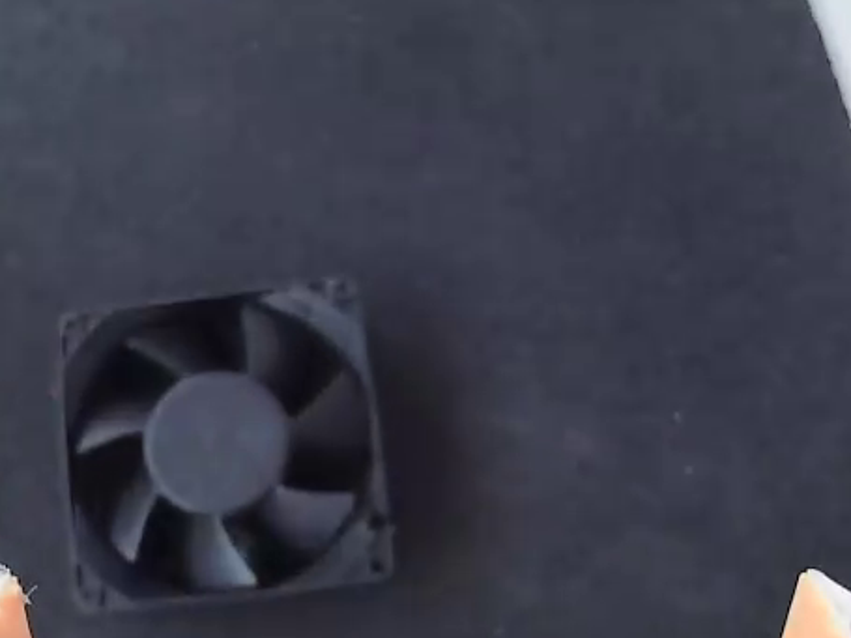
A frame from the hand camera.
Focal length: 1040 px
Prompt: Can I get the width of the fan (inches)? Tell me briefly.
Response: Around 3.6 inches, I'd say.

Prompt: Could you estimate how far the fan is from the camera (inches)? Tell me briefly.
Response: Somewhere near 11.6 inches.

